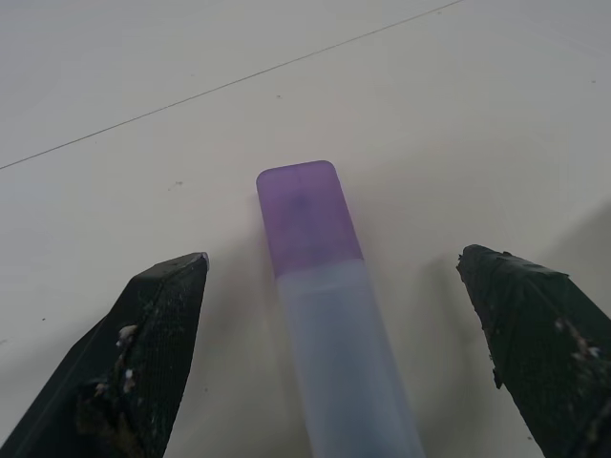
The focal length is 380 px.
Camera distance of the marker seen at (309, 229) in cm?
Answer: 11.0
Tell me how far into the scene point (365, 344) sits, measured from the camera. In cm, please.
Answer: 9.7
How far back from the lens is point (171, 100) in cm?
Answer: 16.1
How far is point (508, 319) to the marker seen at (309, 229) in cm?
Answer: 5.5
distance camera point (316, 383)
In cm, please.
Answer: 9.3
How do point (508, 319) and point (316, 225) compare, which is closer to the camera?
Answer: point (508, 319)
Depth estimate for point (241, 222), please. In cm, please.
Answer: 12.9
